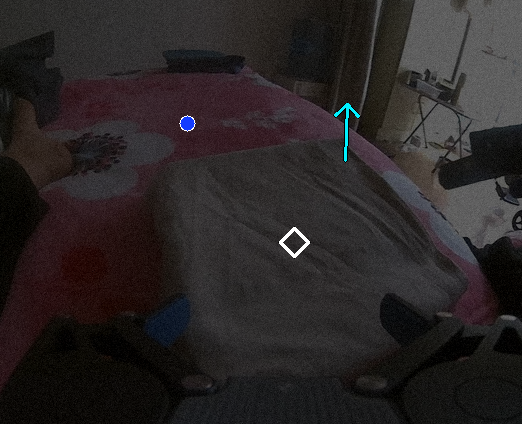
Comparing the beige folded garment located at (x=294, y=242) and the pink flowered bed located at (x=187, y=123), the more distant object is the pink flowered bed.
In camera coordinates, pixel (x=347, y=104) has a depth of one hundred seventy-four centimetres.
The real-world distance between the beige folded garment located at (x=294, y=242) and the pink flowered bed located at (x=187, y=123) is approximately thirty-four centimetres.
